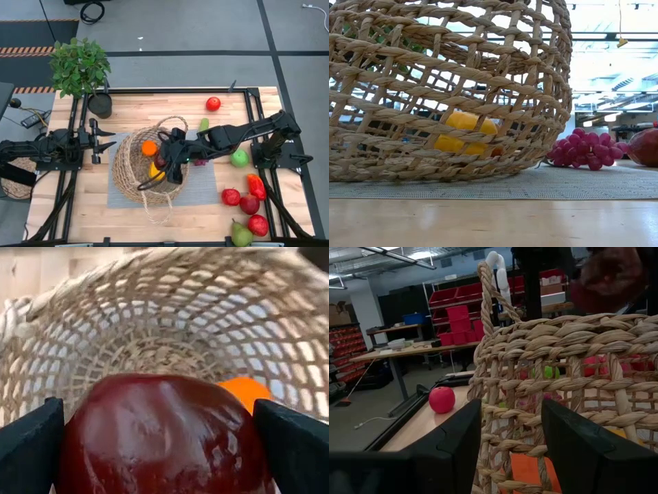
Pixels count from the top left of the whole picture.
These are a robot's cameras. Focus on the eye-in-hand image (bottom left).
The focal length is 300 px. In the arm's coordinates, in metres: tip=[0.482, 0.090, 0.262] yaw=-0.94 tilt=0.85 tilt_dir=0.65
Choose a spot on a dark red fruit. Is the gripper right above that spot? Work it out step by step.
Dark red fruit: pixel (164, 445)
Going straight down, the gripper lands at: (164, 410)
Offset right in the image ≈ -0.002 m
Offset up in the image ≈ -0.016 m
Image right, in the arm's axes = (cos(yaw), sin(yaw)) = (cos(-0.94), sin(-0.94)) = (0.590, -0.808)
Image up, in the arm's axes = (-sin(yaw), cos(yaw)) = (0.808, 0.590)
Move = offset right × image right + offset up × image up = -0.002 × (0.590, -0.808) + (-0.016) × (0.808, 0.590) = (-0.014, -0.008) m
New position = tip + move = (0.482, 0.090) + (-0.014, -0.008) = (0.468, 0.082) m
Length of the move = √((-0.014)² + (-0.008)²) = 0.016 m
Lined up (within 0.02 m)? 0.016 < 0.02, so yes
